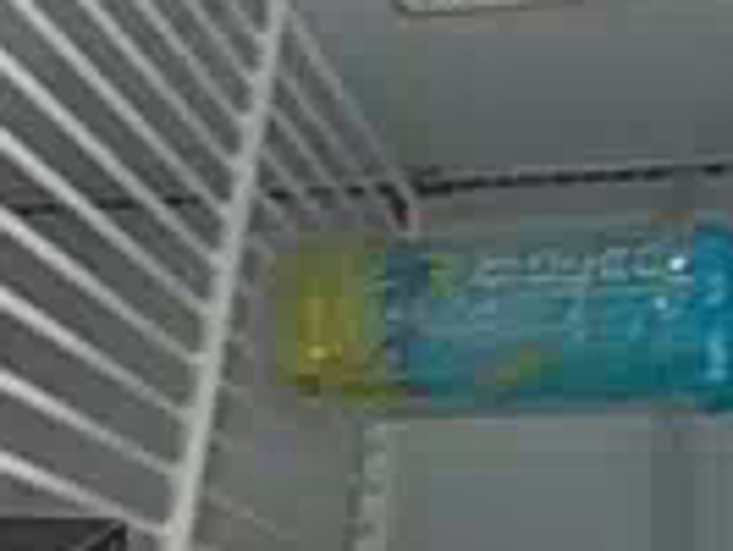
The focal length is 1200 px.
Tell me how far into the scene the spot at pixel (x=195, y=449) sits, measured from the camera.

~36.8 cm

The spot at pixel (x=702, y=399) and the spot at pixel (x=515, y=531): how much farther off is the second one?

~15.2 cm

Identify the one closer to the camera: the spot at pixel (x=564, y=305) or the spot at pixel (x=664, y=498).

the spot at pixel (x=564, y=305)

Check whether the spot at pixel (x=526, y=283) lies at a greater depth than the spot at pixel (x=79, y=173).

no

